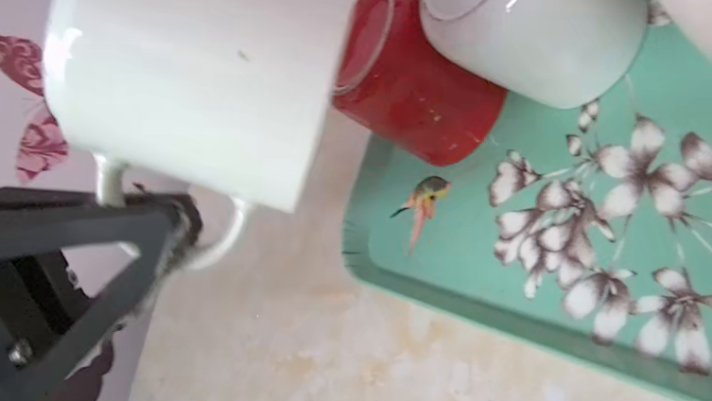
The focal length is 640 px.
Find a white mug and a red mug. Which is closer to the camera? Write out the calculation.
White mug: at (196, 19), depth ≈ 19.0 cm
Red mug: at (423, 102), depth ≈ 37.2 cm
Comparison: 19.0 < 37.2
Answer: white mug
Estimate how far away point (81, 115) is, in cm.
19.5
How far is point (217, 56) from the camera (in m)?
0.191
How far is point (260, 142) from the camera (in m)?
0.198
